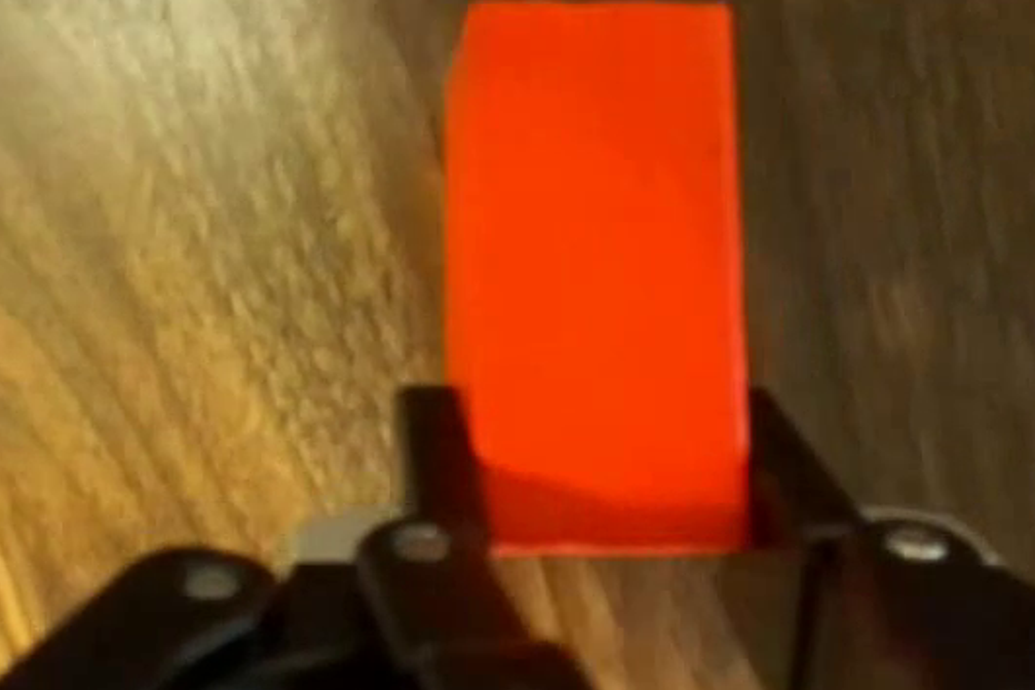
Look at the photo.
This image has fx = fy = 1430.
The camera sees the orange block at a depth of 15.9 cm.
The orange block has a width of 3.2 cm.
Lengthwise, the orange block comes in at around 6.1 cm.
